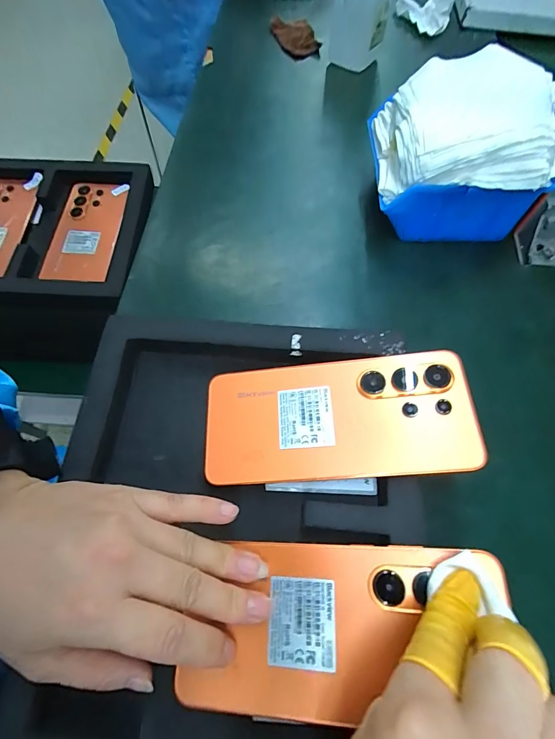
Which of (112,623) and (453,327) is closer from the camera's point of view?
(112,623)

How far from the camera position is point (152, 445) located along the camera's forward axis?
0.248 metres

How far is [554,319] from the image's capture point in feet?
0.979

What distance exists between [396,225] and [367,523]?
0.245 meters

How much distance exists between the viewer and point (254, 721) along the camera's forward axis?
0.187 metres

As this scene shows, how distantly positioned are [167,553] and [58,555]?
49 millimetres

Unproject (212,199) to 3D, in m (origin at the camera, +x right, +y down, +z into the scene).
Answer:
(-0.066, -0.172, 0.358)

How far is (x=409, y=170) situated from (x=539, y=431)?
22.1 cm

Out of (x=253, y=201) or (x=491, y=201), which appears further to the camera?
(x=253, y=201)

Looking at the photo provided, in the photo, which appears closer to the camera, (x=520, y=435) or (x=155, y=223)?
(x=520, y=435)

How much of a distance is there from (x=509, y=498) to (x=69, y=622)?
0.259 m

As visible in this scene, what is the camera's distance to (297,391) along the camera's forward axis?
0.784ft

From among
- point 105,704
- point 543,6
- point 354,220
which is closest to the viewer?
point 105,704

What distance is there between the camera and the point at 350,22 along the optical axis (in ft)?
1.387

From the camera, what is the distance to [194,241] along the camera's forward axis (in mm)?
349

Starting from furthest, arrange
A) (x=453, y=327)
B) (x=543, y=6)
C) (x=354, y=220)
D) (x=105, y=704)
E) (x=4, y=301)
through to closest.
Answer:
(x=543, y=6) → (x=4, y=301) → (x=354, y=220) → (x=453, y=327) → (x=105, y=704)

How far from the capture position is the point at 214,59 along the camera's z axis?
45.3cm

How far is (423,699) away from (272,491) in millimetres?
129

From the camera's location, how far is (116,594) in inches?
6.24

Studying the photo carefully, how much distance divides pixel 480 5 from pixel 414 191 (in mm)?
449

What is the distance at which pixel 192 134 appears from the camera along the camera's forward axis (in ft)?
1.266

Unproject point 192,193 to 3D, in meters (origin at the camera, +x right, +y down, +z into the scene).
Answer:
(-0.085, -0.178, 0.358)

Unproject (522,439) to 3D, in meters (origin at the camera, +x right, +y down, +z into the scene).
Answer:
(0.177, 0.050, 0.257)
